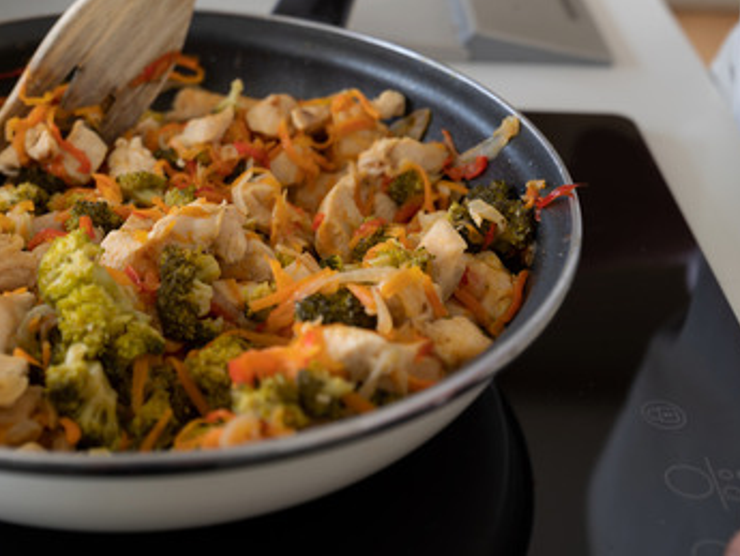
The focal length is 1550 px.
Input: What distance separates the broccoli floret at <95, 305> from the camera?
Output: Around 42.4 centimetres
